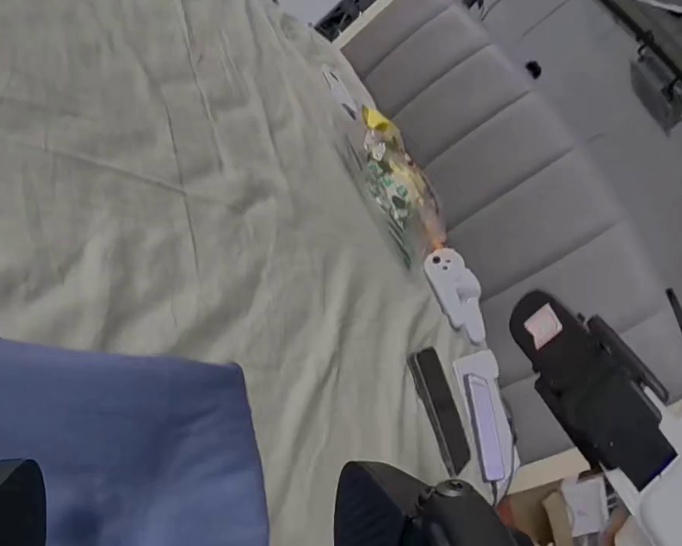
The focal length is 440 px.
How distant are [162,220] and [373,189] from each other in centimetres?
43.6

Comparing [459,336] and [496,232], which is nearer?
[459,336]

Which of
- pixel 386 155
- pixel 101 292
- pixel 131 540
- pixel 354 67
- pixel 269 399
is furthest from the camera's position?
pixel 354 67

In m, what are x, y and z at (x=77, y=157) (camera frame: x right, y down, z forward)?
(-0.184, -0.086, 0.266)

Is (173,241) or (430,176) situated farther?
(430,176)

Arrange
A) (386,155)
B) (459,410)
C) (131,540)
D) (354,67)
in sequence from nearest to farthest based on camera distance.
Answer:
1. (131,540)
2. (459,410)
3. (386,155)
4. (354,67)

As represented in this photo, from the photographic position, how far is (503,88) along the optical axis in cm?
88.3

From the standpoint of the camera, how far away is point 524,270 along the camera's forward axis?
32.07 inches

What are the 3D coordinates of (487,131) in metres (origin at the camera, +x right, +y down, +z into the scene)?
(0.325, -0.289, 0.894)

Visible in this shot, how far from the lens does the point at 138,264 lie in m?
0.271

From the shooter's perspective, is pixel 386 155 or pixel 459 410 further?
pixel 386 155

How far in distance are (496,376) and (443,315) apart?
0.578ft

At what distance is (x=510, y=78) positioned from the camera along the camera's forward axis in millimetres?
875

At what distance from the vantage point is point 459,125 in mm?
932

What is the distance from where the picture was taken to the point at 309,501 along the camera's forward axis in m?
0.301

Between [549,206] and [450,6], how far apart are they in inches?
21.98

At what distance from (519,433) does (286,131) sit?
652 millimetres

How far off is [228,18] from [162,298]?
0.601m

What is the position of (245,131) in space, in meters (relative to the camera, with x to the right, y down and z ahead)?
(-0.104, -0.166, 0.487)

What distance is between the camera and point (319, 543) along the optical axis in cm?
29.0

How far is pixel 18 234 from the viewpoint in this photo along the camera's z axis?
203 mm

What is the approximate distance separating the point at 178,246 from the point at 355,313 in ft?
0.747

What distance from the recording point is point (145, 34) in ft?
1.392
